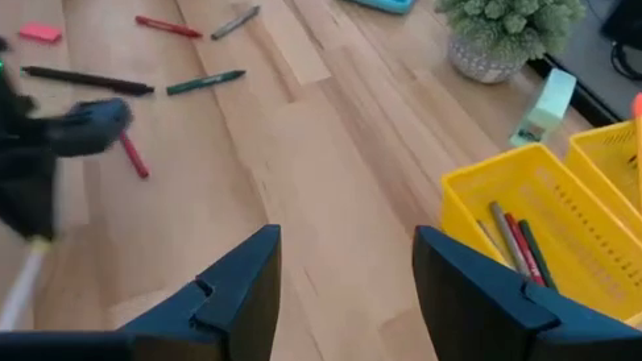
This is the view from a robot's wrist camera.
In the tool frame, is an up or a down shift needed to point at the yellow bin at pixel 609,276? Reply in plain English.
In the gripper's own frame, pointing straight at the yellow bin at pixel 609,276 requires the gripper to move down.

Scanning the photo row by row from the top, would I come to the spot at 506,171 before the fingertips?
Yes.

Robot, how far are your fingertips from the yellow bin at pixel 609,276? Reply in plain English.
Measured at the fingertips, my distance to the yellow bin at pixel 609,276 is 326 mm.

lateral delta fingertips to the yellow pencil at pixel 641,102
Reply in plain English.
The TCP must translate sideways to align with the yellow pencil at pixel 641,102, by 309 mm to the right.

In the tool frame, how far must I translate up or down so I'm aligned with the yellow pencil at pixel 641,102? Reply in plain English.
The up/down move of the end effector in its own frame that lines it up with the yellow pencil at pixel 641,102 is 29 mm down.

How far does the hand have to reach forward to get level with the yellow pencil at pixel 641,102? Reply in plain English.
Along the tool axis, the yellow pencil at pixel 641,102 sits beyond the tool tip by 314 mm.

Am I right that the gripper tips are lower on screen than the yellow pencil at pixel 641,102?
Yes.

